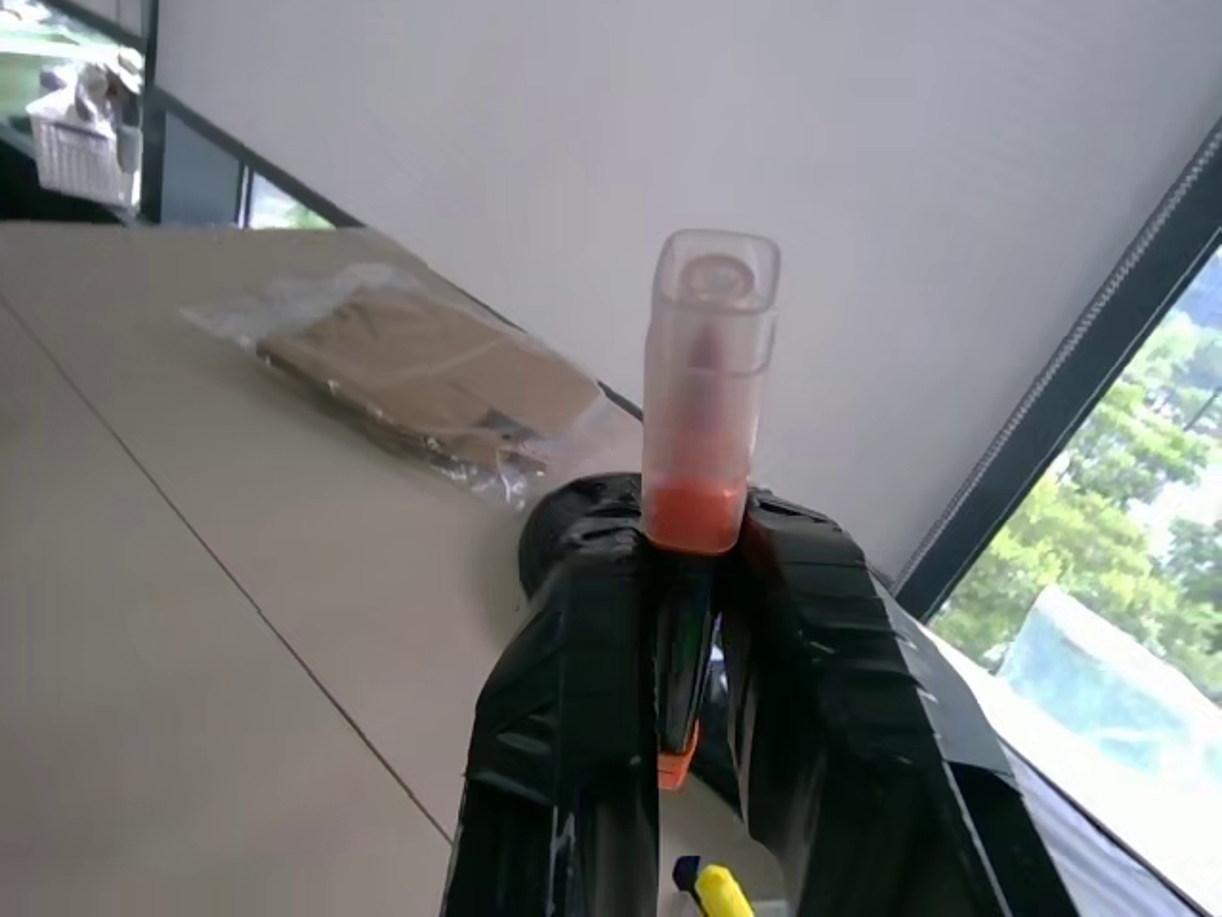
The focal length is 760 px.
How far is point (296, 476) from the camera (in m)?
0.452
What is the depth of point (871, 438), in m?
0.680
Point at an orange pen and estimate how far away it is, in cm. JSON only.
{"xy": [705, 381], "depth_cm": 7.5}
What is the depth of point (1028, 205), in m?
0.573
